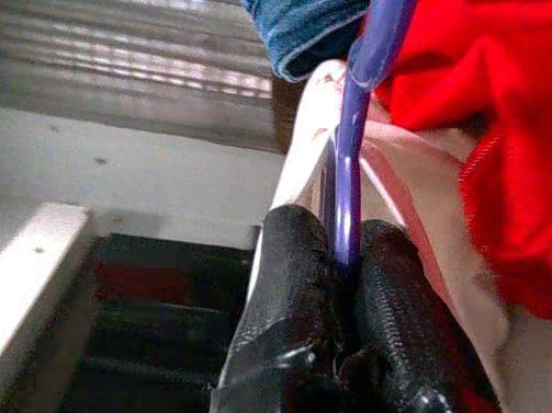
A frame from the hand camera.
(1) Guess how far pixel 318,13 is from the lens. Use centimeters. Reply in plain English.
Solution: The camera sees pixel 318,13 at a depth of 19.3 cm.
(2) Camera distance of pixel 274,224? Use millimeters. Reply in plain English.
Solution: The camera sees pixel 274,224 at a depth of 86 mm.
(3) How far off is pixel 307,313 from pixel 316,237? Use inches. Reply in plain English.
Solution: The 3D distance between pixel 316,237 and pixel 307,313 comes to 0.8 in.
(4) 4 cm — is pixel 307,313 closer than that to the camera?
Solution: No
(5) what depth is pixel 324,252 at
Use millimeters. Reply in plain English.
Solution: From where the picture was taken, pixel 324,252 is about 76 mm away.
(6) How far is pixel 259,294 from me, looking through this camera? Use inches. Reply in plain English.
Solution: Measured from the camera, pixel 259,294 is 2.7 in away.
